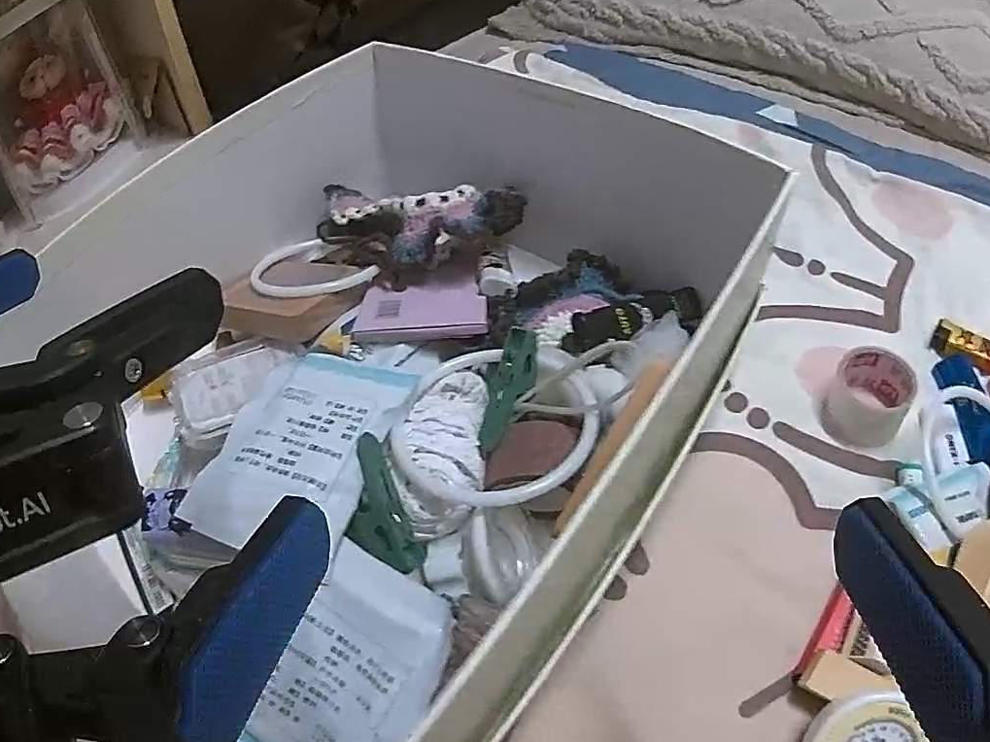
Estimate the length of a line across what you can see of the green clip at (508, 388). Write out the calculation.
Real size ≈ 5.3 cm
Edges: (481, 450), (533, 333)
Size in pixels = √((533 - 481)² + (450 - 333)²) = 128 px
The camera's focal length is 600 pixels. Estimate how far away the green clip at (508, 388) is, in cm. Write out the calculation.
Distance from the camera = focal length × real size / size in pixels = 600 × 5.3 / 128 = 24.8 cm
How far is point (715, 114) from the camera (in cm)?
44.7
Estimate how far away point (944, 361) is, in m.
0.30
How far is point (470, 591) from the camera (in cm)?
20.1
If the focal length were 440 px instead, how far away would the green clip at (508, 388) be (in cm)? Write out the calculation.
Distance from the camera = focal length × real size / size in pixels = 440 × 5.3 / 128 = 18.2 cm
